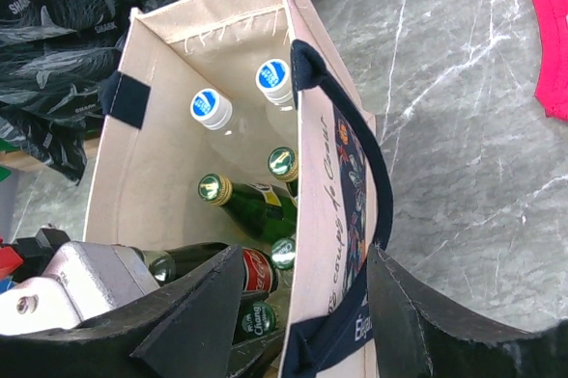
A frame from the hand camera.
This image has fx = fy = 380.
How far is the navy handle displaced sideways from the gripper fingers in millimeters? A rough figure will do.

Right by 9 mm.

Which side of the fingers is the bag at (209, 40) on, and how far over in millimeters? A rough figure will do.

Left by 89 mm.

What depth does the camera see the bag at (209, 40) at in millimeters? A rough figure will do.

320 mm.

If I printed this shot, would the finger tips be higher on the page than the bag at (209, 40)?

No.

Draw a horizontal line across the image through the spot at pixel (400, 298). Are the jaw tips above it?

Yes.

